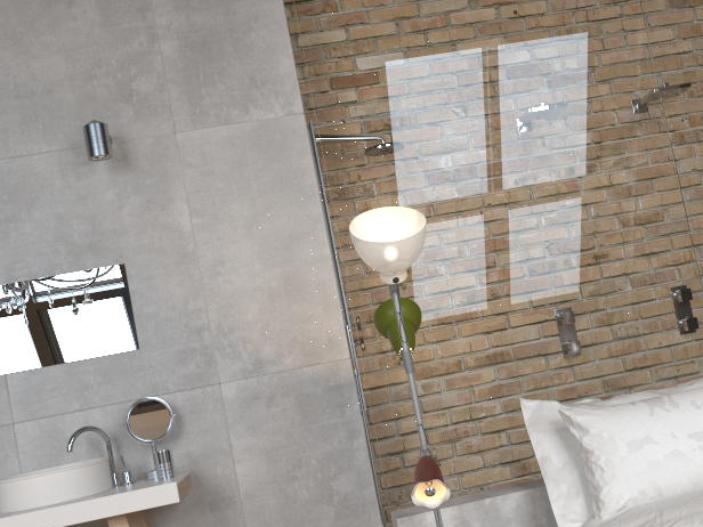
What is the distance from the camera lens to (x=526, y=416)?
12.0 feet

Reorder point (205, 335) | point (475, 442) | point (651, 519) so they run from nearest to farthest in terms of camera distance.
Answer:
point (651, 519) → point (475, 442) → point (205, 335)

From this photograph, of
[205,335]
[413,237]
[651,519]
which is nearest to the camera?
[651,519]

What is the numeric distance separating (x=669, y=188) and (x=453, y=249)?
93cm

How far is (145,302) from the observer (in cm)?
449

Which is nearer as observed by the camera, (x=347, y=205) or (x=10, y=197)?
(x=347, y=205)

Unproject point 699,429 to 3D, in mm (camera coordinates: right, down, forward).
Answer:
(1172, 561, 3329)

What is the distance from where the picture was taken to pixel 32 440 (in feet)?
14.4

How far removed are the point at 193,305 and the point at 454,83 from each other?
1497mm

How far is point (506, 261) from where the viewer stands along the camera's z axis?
3.96 metres

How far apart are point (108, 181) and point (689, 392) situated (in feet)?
8.59

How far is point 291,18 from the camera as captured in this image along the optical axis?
5.12m

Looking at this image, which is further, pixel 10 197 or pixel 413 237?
pixel 10 197

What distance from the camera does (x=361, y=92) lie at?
4006 mm

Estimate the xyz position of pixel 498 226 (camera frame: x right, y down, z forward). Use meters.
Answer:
(0.58, -0.15, 3.98)

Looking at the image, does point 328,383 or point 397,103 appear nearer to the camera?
point 397,103

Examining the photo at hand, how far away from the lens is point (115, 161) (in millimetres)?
4552

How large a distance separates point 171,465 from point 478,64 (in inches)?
80.0

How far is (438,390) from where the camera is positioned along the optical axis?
3.89m

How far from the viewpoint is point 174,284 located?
4504mm

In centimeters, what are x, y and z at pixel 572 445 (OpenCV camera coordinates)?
(78, 64, 352)

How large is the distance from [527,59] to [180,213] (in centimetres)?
165

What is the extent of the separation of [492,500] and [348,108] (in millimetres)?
1598
